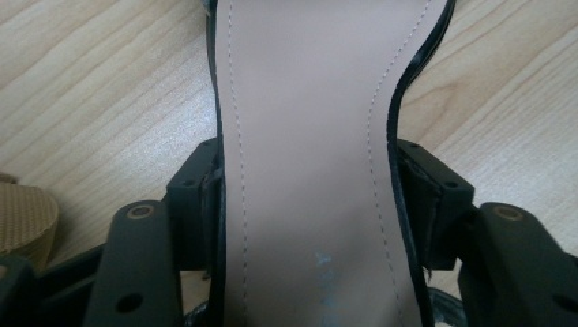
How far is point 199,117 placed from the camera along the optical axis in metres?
0.108

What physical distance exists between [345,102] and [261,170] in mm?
35

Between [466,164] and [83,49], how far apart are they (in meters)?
0.149

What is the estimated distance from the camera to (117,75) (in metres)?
0.107

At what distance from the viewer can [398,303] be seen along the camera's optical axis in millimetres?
67

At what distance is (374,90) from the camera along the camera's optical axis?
0.090m

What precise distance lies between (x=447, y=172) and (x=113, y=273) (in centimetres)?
8.1

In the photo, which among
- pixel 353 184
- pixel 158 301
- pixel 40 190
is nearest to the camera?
pixel 158 301

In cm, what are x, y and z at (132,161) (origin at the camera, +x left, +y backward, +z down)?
(5.6, -10.7, -0.1)

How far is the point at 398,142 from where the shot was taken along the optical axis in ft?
0.358

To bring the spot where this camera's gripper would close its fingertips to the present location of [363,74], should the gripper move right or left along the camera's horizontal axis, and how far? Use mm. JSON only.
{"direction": "right", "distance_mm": 18}

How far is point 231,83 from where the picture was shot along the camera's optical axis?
0.085 m

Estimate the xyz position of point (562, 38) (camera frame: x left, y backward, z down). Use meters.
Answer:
(-0.108, -0.116, -0.049)

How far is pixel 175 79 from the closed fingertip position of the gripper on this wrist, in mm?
53

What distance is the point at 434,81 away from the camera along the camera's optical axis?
113 mm

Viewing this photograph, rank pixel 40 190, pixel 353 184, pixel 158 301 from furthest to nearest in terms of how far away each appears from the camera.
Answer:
pixel 40 190, pixel 353 184, pixel 158 301

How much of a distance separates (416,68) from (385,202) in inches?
1.91

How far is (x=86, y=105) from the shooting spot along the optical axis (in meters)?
0.106

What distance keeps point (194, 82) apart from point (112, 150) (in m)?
0.038

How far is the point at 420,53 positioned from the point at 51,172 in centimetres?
13.4

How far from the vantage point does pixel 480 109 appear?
0.114 m

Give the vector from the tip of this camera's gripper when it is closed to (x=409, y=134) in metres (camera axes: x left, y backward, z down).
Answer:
(-0.041, -0.004, -0.006)

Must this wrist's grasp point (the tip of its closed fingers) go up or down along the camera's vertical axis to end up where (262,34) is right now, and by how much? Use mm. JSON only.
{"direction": "up", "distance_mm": 34}

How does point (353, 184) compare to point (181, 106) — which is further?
point (181, 106)

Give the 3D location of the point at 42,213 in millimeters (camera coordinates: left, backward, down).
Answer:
(75, -90, 15)

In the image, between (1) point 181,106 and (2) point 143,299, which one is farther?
(1) point 181,106

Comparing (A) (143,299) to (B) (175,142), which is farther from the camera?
(B) (175,142)
